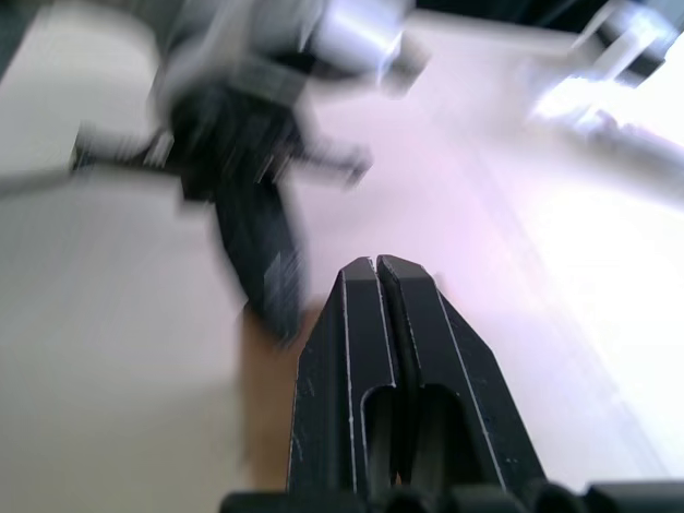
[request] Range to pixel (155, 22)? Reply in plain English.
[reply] It's about 0.16 m away.
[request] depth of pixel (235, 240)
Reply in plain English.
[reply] The camera is 0.15 m from pixel (235, 240).
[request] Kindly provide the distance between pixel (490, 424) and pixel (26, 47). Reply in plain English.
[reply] The distance is about 0.43 m.
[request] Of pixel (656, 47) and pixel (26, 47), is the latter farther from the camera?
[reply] No
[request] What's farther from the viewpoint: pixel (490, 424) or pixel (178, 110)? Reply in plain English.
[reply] That's pixel (178, 110).
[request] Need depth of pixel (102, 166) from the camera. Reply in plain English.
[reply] Roughly 0.19 m from the viewpoint.
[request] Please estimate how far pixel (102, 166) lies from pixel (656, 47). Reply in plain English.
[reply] It's about 0.50 m.
